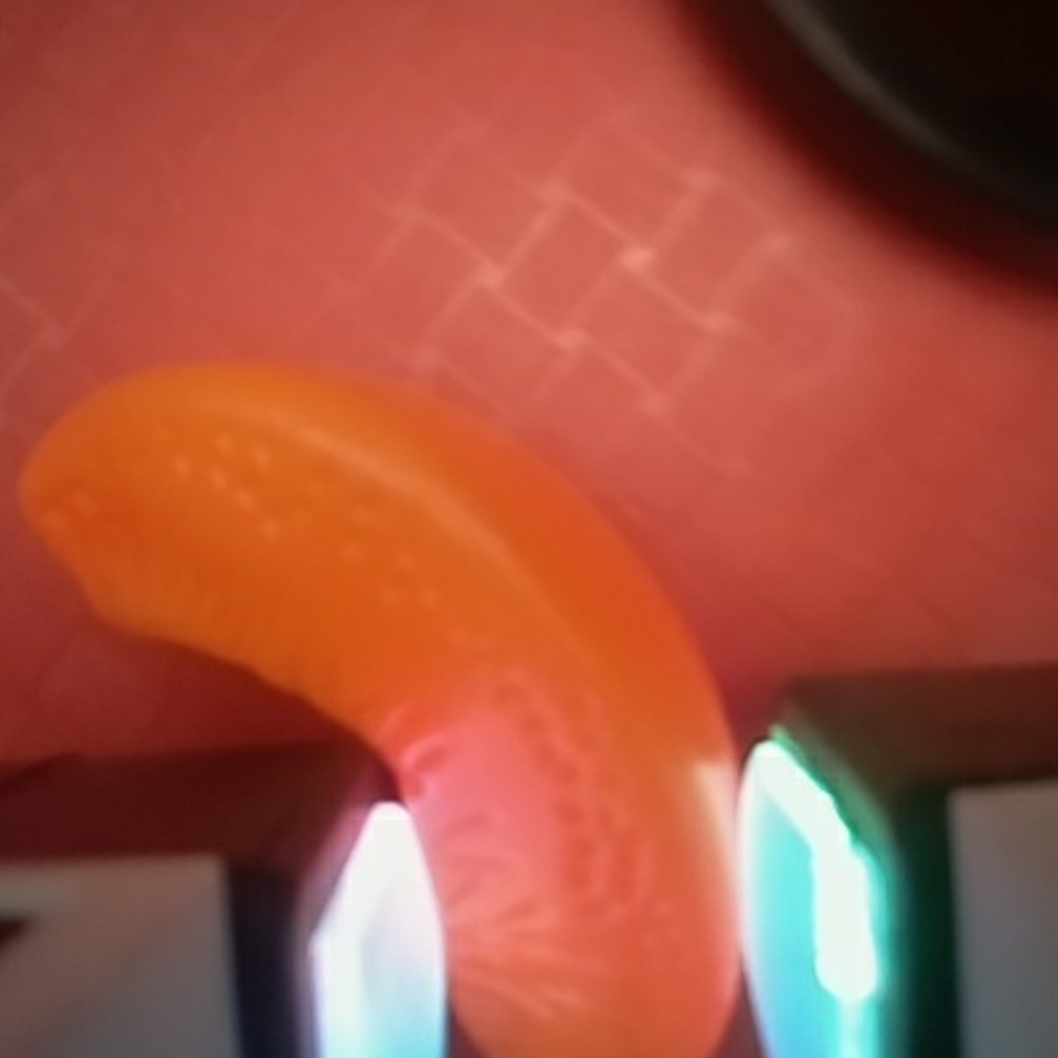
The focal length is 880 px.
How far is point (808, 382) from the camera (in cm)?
7.8
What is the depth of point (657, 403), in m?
0.08
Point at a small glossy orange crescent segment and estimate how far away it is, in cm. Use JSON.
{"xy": [443, 723], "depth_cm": 6.6}
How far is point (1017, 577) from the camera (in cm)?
8.0
